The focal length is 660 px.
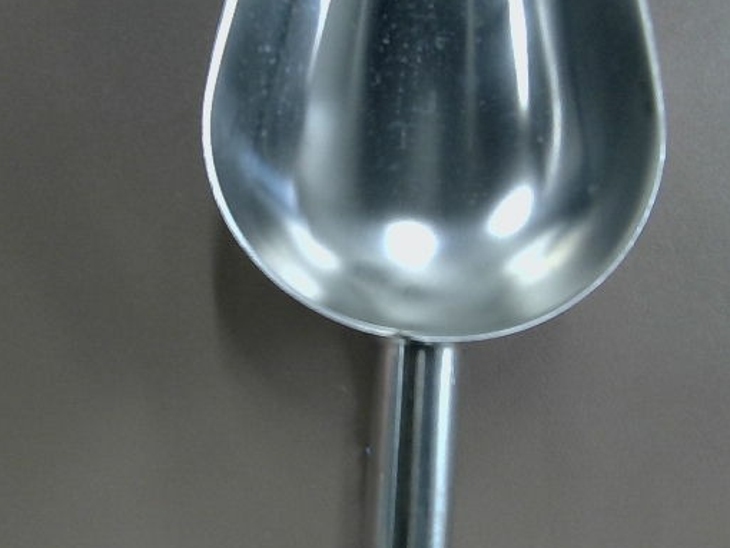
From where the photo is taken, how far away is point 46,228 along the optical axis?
0.18m

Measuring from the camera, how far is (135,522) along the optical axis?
18.4 cm

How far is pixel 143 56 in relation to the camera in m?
0.18

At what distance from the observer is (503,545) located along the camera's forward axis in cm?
18.7

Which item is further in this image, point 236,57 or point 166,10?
point 166,10

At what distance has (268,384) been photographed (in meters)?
0.18

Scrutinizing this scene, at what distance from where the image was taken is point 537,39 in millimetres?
179

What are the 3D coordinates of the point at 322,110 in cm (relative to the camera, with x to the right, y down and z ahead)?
(-1.1, -4.3, 17.4)

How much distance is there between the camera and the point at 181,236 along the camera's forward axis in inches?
7.20

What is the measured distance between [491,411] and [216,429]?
7.7cm

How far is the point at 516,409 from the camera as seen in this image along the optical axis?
187 millimetres

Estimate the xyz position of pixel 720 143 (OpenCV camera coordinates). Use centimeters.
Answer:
(9.7, -3.6, 18.7)

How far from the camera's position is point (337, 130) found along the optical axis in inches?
6.89

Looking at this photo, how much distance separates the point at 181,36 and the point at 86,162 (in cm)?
4.4

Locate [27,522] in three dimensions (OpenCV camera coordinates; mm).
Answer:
(-97, 71, 183)

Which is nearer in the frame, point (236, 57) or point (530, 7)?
point (236, 57)

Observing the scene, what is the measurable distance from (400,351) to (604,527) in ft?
0.25

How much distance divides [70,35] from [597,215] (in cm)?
15.0

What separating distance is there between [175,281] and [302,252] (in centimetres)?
4.2

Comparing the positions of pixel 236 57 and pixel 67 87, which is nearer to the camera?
pixel 236 57
